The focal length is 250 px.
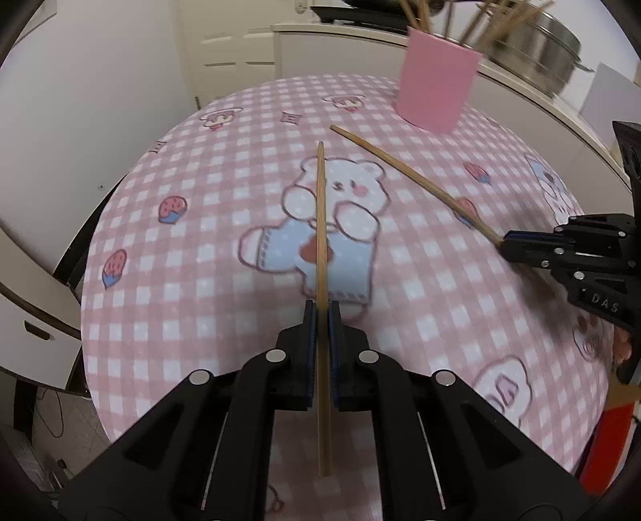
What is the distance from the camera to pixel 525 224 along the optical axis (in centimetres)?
16.9

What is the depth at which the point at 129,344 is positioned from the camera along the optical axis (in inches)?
4.29

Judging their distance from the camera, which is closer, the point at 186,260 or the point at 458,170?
the point at 186,260

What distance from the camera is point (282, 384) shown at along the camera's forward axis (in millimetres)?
66

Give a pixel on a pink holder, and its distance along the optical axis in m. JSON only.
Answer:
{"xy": [434, 86], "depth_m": 0.193}

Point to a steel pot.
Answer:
(537, 52)

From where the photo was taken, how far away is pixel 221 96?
3.883 ft

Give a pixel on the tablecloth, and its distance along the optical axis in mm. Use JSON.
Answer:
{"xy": [208, 280], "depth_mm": 136}

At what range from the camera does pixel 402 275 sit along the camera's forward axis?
0.142 meters

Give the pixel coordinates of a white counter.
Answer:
(535, 97)

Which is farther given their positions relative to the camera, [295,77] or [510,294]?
[295,77]

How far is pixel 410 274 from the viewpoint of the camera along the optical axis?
0.143 metres

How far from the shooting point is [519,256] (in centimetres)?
13.5

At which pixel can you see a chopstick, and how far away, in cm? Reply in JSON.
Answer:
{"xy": [320, 224], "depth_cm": 15.9}

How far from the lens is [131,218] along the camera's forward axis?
0.160 m

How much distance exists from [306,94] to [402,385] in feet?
1.046

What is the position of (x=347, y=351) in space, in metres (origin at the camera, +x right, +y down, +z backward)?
(0.008, 0.036, -0.080)

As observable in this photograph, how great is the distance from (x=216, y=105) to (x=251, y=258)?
0.802 feet

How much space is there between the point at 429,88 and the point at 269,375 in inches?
10.65

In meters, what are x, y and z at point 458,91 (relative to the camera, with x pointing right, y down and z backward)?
(0.139, -0.161, -0.189)

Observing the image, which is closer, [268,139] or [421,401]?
[421,401]

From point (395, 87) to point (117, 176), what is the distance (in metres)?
1.499
